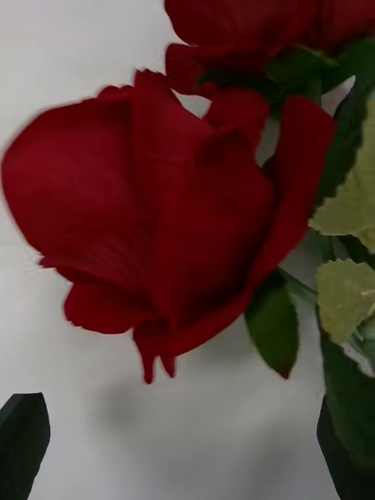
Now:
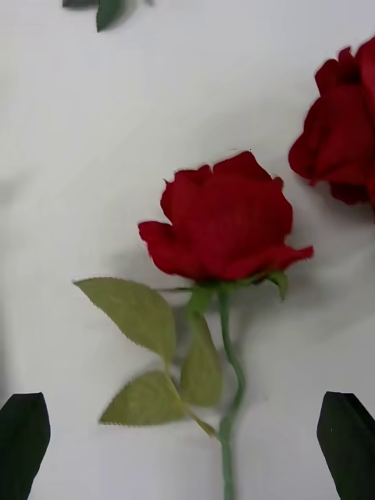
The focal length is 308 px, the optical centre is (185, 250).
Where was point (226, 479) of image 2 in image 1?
out of view
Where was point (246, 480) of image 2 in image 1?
out of view
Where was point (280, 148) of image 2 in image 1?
out of view
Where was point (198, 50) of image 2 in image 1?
out of view
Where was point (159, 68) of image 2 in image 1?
out of view
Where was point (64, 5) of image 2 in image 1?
out of view
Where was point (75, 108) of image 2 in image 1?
out of view
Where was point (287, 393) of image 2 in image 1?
out of view
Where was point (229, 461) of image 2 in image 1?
out of view
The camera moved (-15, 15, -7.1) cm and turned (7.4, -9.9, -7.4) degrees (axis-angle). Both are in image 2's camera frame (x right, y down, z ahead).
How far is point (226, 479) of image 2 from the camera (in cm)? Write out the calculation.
Same point in image 1: out of view, so can't triangulate
Depth ≈ 17.0 cm
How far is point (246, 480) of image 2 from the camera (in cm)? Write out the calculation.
Same point in image 1: out of view, so can't triangulate
Depth ≈ 17.0 cm
